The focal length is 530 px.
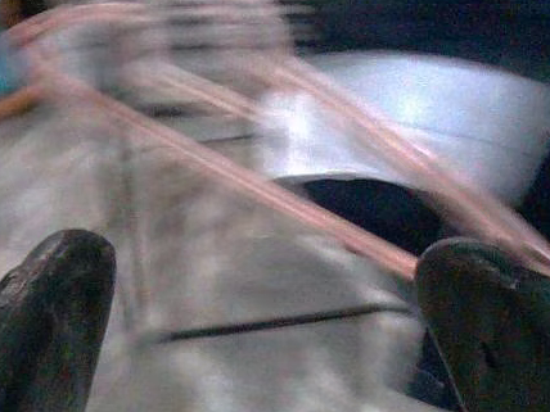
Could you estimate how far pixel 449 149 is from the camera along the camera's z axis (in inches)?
13.56

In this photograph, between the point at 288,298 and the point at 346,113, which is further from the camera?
the point at 288,298

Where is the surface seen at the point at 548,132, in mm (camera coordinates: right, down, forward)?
(155, -41, 310)

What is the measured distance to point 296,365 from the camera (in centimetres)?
84.7

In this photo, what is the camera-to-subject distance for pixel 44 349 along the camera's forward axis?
6.5 cm

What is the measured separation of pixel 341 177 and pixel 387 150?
0.056 metres

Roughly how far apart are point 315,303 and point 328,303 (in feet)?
0.077

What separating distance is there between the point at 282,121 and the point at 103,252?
0.341 metres

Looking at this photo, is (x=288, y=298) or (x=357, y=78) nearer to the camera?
(x=357, y=78)

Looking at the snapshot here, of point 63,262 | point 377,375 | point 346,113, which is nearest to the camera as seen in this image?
point 63,262

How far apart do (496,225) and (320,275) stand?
2.174 ft

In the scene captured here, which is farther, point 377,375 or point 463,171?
point 377,375

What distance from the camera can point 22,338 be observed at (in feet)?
0.202

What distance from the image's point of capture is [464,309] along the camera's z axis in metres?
0.086

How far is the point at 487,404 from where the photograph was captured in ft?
0.258

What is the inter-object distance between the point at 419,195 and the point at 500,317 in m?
0.316

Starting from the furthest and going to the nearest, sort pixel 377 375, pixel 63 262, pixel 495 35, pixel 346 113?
pixel 377 375 > pixel 346 113 > pixel 495 35 > pixel 63 262

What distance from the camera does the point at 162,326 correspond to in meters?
0.869

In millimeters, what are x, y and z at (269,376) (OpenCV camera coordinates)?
(-10, 274, 827)

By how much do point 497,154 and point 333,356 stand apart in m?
0.606

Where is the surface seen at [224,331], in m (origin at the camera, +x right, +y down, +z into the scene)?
(-0.087, 0.215, 0.879)

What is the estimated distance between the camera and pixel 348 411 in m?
0.800

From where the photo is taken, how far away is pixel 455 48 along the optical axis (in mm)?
318
